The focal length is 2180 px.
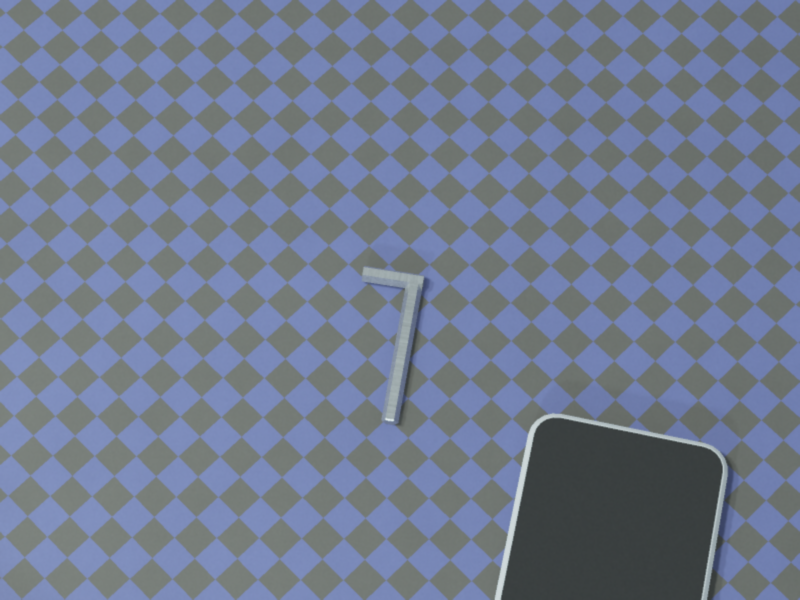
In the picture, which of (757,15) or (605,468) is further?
(757,15)

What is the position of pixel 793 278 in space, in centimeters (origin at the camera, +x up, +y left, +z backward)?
(0.8, -15.4, -85.5)

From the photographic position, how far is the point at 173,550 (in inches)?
32.08

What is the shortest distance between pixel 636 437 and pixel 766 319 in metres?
0.074

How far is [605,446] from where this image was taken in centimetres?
82.1

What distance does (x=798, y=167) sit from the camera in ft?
2.861

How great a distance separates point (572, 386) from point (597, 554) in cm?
6.9

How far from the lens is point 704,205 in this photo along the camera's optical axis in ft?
2.842

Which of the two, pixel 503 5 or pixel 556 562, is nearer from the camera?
pixel 556 562

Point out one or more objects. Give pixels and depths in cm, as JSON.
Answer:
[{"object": "hex key", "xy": [402, 336], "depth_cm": 84.0}]

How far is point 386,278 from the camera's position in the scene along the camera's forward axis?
849mm

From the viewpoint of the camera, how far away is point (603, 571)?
2.635 feet

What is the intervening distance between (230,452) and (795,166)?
25.2cm

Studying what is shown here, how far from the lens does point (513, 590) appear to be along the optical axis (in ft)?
2.627

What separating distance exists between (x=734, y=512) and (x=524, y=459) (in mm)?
81

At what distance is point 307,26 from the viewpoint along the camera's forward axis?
0.896m

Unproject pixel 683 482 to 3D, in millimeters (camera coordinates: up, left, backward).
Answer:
(-68, -106, -816)

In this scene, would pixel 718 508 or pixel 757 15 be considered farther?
pixel 757 15
